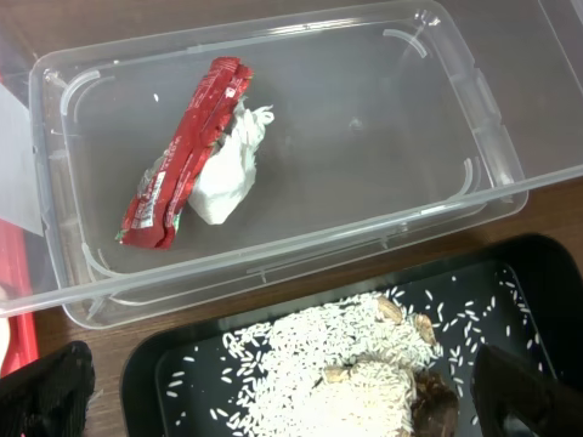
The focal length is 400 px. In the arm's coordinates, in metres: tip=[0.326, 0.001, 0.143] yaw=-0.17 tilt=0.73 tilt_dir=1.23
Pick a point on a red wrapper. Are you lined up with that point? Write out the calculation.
Red wrapper: pixel (148, 228)
Going straight down, the gripper lands at: (245, 345)
Gap right in the image ≈ -0.055 m
Gap up in the image ≈ 0.060 m
Image right, in the arm's axes = (cos(yaw), sin(yaw)) = (cos(-0.17), sin(-0.17)) = (0.986, -0.169)
Image up, in the arm's axes = (-sin(yaw), cos(yaw)) = (0.169, 0.986)
Move = gap right · image right + gap up · image up = -0.055 · (0.986, -0.169) + 0.060 · (0.169, 0.986) = (-0.044, 0.068) m
Target = tip + move = (0.326, 0.001) + (-0.044, 0.068) = (0.282, 0.069) m
Length of the move = √((-0.044)² + 0.068²) = 0.081 m
Lined up (within 0.02 m)? 0.081 ≥ 0.02, so no
